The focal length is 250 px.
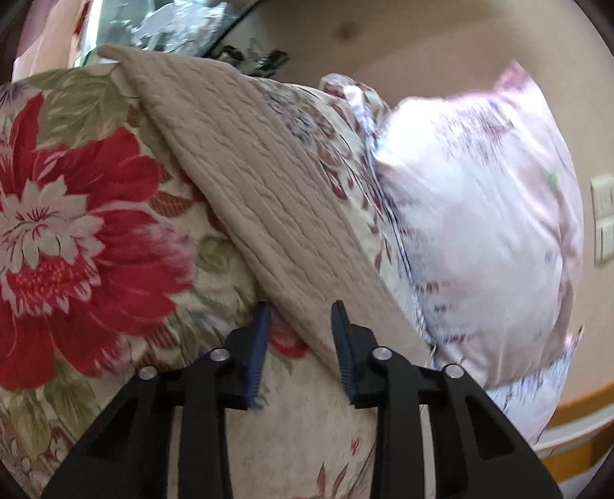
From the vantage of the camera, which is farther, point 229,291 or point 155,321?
point 229,291

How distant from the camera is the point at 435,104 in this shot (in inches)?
11.38

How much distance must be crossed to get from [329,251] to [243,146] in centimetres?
8.7

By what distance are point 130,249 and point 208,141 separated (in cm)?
6.6

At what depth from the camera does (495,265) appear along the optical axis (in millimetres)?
250

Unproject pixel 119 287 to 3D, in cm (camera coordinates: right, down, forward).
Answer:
(-6.9, 1.4, 7.0)

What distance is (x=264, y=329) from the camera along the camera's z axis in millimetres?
99

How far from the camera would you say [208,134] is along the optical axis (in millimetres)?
109

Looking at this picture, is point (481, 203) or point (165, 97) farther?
point (481, 203)

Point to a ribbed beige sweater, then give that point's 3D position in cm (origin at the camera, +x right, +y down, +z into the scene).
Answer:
[259,197], at (-2.5, -2.8, 12.6)

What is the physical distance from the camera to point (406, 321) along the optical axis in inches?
10.39

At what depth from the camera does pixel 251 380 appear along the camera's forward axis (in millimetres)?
71

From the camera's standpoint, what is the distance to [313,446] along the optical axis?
0.125 meters

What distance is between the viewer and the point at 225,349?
0.267 ft

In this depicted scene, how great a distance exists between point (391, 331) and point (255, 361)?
0.594ft

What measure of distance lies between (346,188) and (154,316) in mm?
208

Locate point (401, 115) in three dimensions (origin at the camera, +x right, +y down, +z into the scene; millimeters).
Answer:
(144, -203, 309)

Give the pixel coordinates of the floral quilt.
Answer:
[76, 212]

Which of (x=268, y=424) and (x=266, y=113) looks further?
(x=266, y=113)
